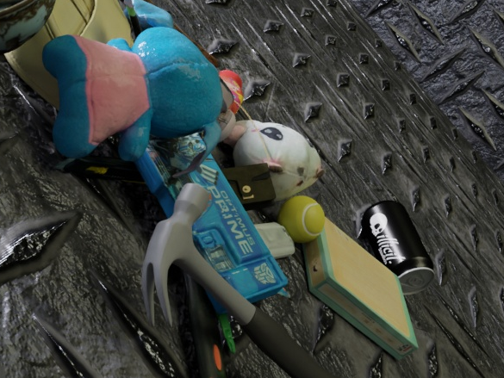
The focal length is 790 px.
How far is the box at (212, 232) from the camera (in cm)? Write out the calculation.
Edge pixels: (162, 139), (258, 301)
Real size: about 21.1 cm
Size in the image = sqrt((258 - 162)^2 + (301 - 139)^2) = 188 px
Distance = focal length * real size / size in the image = 790 * 21.1 / 188 = 88.7 cm
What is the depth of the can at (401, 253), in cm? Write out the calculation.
Edge pixels: (372, 204), (417, 293)
Real size: about 16.5 cm
Size in the image = sqrt((417 - 372)^2 + (293 - 204)^2) = 100 px
Distance = focal length * real size / size in the image = 790 * 16.5 / 100 = 130.3 cm
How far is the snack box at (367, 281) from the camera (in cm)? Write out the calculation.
Edge pixels: (303, 247), (417, 340)
Real size: about 21.1 cm
Size in the image = sqrt((417 - 303)^2 + (340 - 247)^2) = 147 px
Distance = focal length * real size / size in the image = 790 * 21.1 / 147 = 113.4 cm
